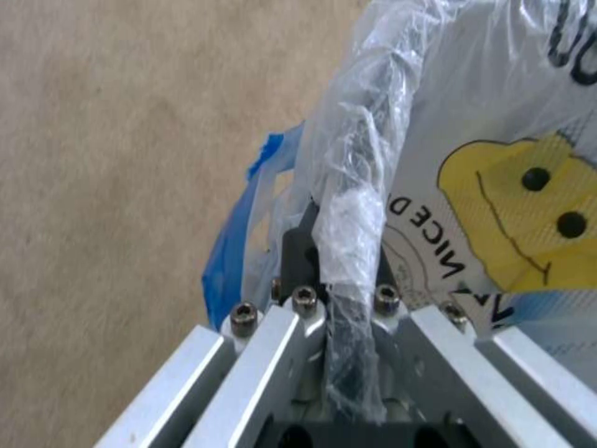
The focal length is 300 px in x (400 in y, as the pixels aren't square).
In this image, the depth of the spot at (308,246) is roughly 11.9 centimetres.
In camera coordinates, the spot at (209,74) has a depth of 53.6 centimetres.
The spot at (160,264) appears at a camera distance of 41.6 centimetres.
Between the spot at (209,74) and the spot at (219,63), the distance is 2.8 centimetres.
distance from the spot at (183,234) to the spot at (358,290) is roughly 38.9 centimetres
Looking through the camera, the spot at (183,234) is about 43.8 centimetres away.
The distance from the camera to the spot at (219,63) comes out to 54.9 centimetres.
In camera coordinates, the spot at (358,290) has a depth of 9.8 centimetres.
